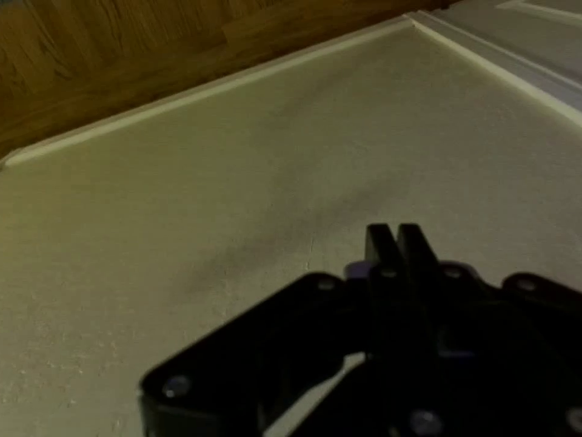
(1) Report the depth value at pixel (354, 203). Answer in millimeters. Number only.
Solution: 522
(2) Let me know the depth of pixel (481, 27). Answer in millimeters. Number only.
Solution: 992
(3) What distance separates pixel (110, 372) from the camera in millimeters? Number only.
Solution: 419
(4) What's the as-the-crow-flies distance from pixel (110, 372) to pixel (27, 79) in millimeters? Number only.
Solution: 1354
(5) Which is farther away in this picture, pixel (272, 121) or pixel (36, 72)?
Solution: pixel (36, 72)
